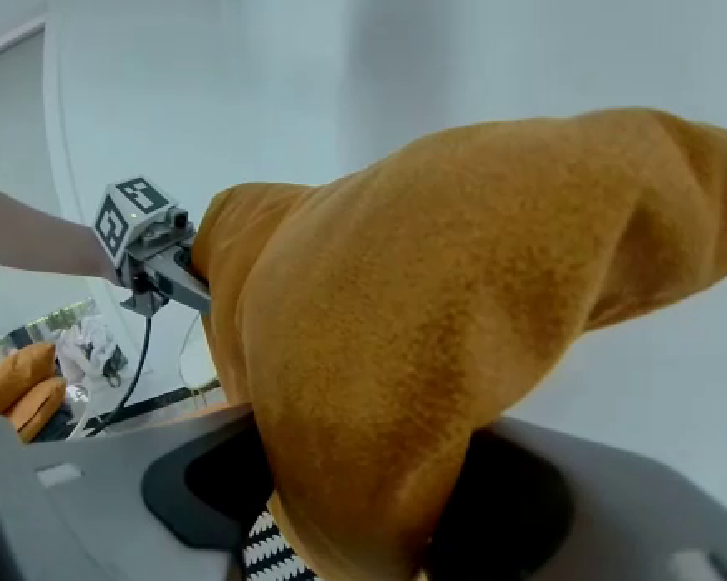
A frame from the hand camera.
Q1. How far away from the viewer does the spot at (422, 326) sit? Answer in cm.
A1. 7.0 cm

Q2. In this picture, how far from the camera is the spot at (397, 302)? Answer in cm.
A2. 7.1 cm

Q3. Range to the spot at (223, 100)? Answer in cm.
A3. 104.7 cm

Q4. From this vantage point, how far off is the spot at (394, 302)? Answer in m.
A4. 0.071 m

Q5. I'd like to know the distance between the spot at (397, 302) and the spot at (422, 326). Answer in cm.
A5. 1.0 cm

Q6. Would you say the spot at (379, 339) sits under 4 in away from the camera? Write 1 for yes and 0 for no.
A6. 1

